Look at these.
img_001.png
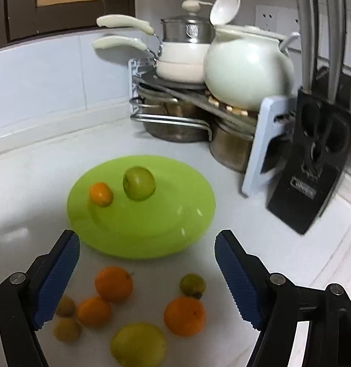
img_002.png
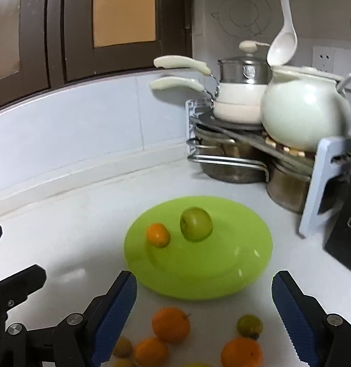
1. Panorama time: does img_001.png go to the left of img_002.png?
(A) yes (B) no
B
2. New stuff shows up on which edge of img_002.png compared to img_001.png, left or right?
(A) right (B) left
B
